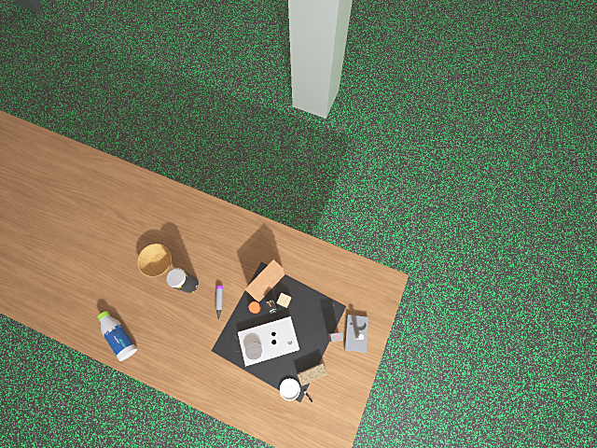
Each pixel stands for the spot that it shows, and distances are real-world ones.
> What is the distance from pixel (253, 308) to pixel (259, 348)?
0.113 m
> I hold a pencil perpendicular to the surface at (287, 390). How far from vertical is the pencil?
1°
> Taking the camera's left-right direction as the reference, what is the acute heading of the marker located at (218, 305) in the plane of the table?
88°
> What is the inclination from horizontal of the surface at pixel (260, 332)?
0°
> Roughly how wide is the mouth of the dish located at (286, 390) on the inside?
0.052 m
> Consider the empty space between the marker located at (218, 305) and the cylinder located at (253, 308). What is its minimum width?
0.081 m
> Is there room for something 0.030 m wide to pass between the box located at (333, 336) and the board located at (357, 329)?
no
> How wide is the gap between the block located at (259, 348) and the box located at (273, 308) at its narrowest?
0.023 m
